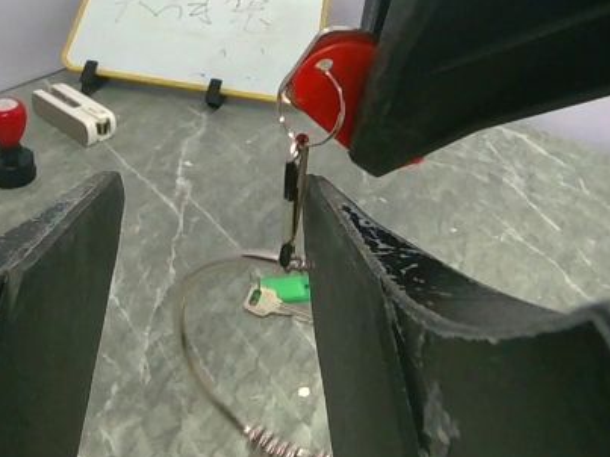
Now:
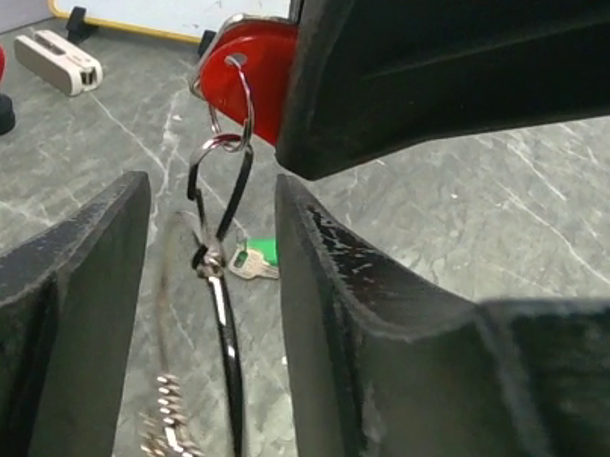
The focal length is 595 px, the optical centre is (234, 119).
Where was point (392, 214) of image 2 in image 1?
hidden
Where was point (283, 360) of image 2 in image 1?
[301, 392]
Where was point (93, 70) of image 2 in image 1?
[107, 120]
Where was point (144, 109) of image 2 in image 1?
[157, 156]
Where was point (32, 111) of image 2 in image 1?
[51, 162]
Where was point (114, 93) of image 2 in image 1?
[127, 141]
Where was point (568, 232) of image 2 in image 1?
[563, 261]
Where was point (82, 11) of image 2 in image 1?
[94, 64]
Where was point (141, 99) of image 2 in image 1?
[153, 146]
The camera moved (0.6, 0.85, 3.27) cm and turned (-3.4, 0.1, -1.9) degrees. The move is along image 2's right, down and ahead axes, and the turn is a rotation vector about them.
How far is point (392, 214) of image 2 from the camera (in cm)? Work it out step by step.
Match in image 1: hidden, so can't triangulate
Depth by eye ≈ 46.0 cm
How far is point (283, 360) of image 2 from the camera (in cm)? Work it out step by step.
Match in image 1: (301, 392)
Lens distortion: small
Without the rotation = (301, 392) rotated by (3.4, -0.1, 1.9) degrees = (290, 352)
Shift in y = 352 − 360 = -8 px, too small to triangulate
Depth by eye ≈ 34.0 cm
